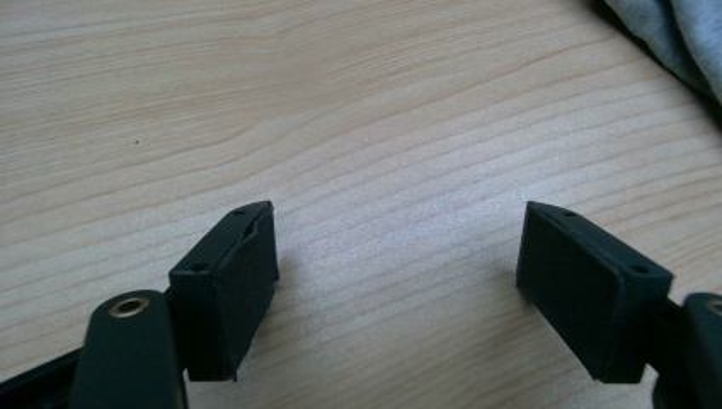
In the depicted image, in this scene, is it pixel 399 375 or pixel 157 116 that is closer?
pixel 399 375

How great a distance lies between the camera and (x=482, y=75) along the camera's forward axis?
14.5 cm

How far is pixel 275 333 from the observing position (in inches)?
3.87

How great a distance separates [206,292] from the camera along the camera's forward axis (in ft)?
0.197

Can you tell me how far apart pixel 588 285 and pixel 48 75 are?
197mm

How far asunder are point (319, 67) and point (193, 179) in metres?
0.066

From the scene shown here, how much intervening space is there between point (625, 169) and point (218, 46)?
162mm

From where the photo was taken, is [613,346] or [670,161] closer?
[613,346]

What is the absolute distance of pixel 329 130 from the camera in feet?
0.434

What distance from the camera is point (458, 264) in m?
0.107

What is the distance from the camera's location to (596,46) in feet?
0.503

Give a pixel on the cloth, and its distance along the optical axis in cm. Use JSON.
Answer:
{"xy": [673, 34], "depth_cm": 14.5}

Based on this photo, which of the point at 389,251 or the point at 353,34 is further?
the point at 353,34

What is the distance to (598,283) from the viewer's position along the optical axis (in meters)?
0.064

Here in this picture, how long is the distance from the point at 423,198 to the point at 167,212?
3.19 inches

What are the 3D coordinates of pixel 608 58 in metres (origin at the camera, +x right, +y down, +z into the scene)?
(0.101, -0.060, 0.149)

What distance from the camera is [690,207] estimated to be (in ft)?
0.378

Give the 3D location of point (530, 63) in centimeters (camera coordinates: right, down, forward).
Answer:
(6.8, -5.7, 14.8)
